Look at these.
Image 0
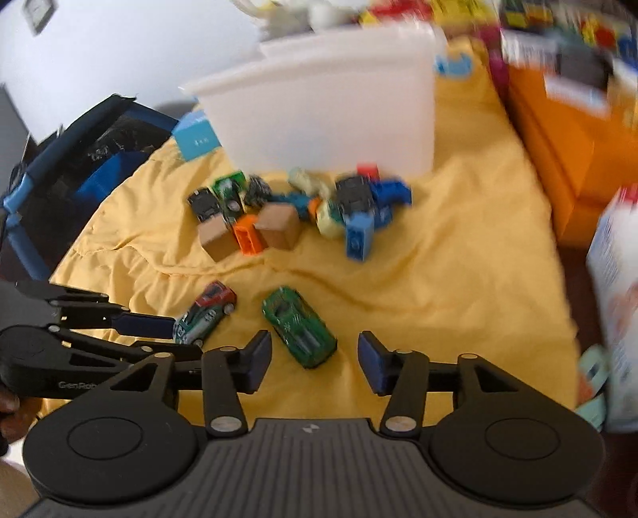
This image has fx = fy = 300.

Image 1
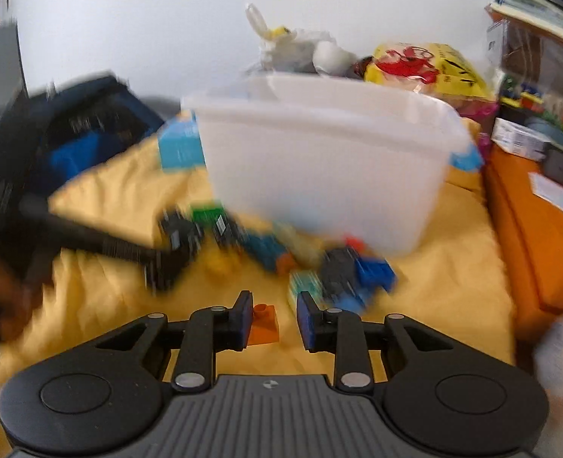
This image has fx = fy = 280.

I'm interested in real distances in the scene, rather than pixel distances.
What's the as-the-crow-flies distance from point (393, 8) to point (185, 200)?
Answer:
About 65.7 centimeters.
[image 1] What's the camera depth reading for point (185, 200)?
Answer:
It's about 34.9 centimeters away.
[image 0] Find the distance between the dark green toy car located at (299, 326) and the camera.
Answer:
The camera is 18.4 centimeters from the dark green toy car located at (299, 326).
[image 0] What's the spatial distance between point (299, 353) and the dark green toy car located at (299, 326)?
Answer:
That's roughly 1.7 centimeters.
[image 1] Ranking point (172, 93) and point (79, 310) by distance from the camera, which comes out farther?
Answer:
That would be point (172, 93).
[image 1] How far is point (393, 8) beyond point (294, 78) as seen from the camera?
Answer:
Approximately 14.5 centimeters.
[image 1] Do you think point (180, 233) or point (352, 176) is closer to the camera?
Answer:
Point (352, 176), by the look of it.
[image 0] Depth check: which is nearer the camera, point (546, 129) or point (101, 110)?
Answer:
Point (546, 129) sits closer.
